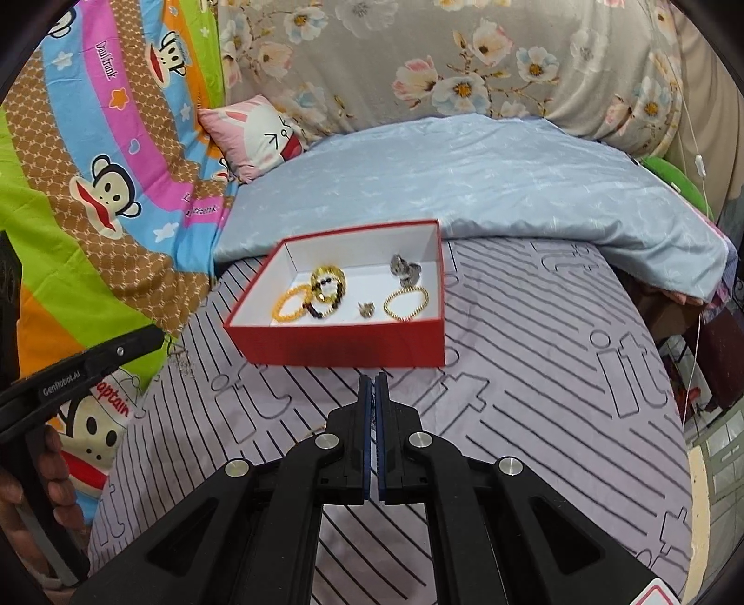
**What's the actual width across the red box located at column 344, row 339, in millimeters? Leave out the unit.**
247

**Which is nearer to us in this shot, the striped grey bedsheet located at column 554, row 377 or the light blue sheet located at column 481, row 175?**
striped grey bedsheet

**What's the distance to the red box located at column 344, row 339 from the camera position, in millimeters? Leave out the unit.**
258

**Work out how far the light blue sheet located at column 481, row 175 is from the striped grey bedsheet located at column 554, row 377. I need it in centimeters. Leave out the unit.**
45.9

